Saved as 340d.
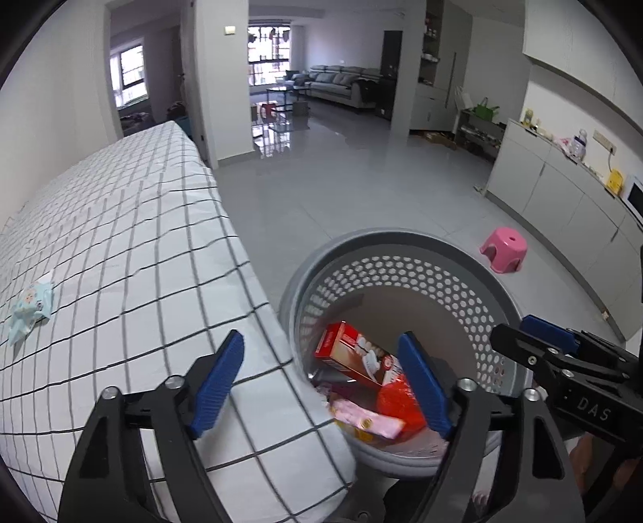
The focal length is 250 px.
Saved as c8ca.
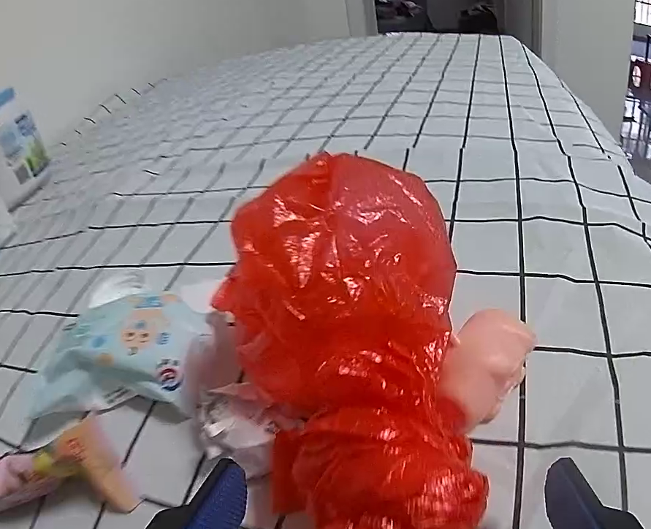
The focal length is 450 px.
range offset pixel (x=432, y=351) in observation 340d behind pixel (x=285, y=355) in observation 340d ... 18 centimeters.
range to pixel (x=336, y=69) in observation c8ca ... 63 centimeters.
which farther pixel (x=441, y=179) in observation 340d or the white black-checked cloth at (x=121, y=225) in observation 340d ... Pixel (x=441, y=179) in observation 340d.
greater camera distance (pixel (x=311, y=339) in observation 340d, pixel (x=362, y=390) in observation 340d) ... Pixel (x=362, y=390) in observation 340d.
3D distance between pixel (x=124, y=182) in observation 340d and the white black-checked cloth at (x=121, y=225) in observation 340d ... 18 centimeters.
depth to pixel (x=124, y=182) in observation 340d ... 34 centimeters.
